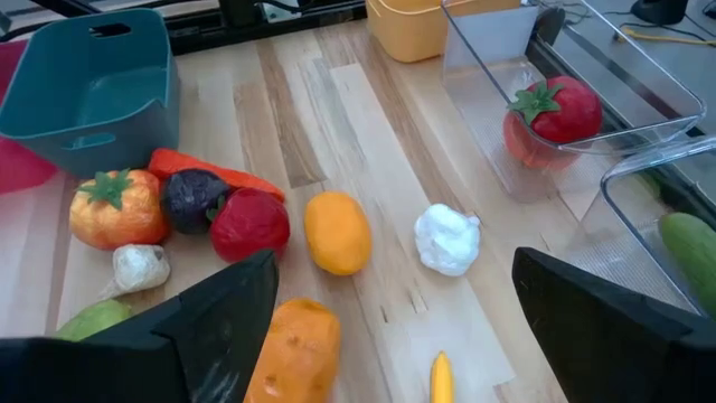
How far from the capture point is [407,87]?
1.551 ft

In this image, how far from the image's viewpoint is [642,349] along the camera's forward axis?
2.48 inches

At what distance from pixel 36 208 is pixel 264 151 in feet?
0.803

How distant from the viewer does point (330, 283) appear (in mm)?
326

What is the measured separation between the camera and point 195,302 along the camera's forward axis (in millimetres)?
71

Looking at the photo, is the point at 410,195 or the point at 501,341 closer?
the point at 501,341

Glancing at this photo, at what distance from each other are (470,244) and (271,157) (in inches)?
9.48

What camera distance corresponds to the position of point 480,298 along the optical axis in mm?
315

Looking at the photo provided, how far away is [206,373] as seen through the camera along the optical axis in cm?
6.8

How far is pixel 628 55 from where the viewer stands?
1.184ft

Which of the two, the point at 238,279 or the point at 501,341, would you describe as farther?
the point at 501,341

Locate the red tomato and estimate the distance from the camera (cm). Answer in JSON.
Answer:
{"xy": [554, 112], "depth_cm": 28.5}

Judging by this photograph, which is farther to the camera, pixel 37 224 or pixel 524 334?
pixel 37 224

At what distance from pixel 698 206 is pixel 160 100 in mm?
531

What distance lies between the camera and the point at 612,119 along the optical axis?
1.357 ft

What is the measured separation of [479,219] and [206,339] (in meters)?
0.320

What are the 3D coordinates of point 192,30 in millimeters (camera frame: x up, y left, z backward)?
(254, 249, -530)

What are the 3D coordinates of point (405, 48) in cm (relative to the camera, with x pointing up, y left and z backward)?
(20.4, -5.7, -47.6)
